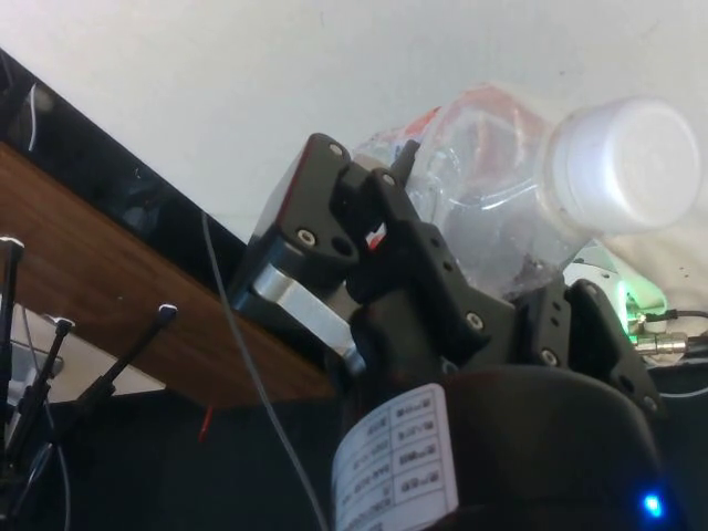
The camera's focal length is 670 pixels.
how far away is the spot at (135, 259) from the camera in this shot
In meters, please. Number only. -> 1.022
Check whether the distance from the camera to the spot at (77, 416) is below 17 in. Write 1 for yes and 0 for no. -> 0
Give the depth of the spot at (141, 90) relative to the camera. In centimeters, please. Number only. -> 67.1
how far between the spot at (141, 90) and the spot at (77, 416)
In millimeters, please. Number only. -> 590
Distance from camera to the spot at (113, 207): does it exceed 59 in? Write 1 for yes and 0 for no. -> 0
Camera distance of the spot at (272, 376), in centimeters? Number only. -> 130.7
